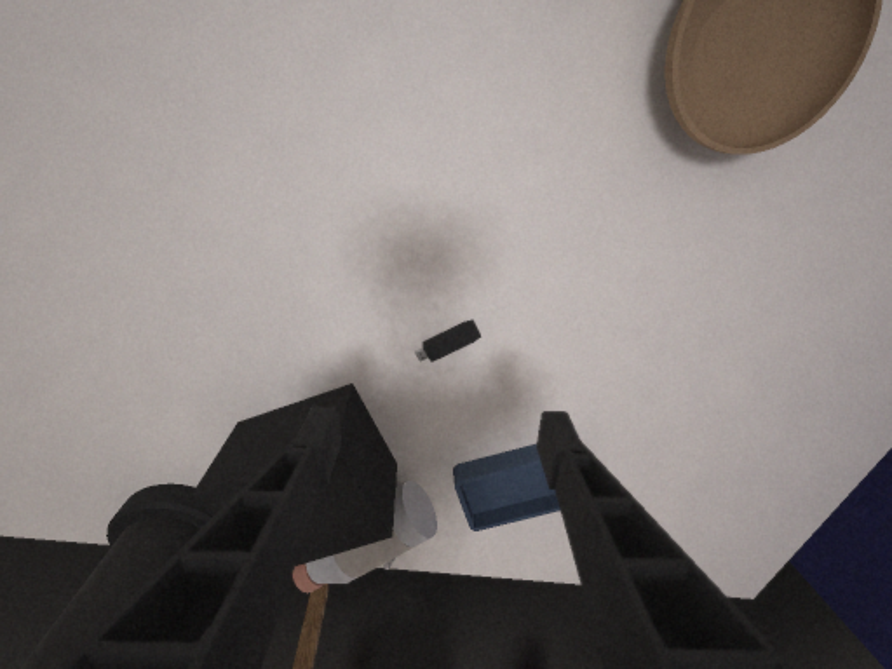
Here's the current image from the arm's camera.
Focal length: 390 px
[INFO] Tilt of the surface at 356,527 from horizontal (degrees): 0°
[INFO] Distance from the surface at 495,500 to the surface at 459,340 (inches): 6.1 in
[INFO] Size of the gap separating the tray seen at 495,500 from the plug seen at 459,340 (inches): 3.9 in
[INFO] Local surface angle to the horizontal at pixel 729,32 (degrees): 0°
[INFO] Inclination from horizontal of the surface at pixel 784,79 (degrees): 25°
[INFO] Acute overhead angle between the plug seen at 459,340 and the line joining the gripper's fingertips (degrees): 28°
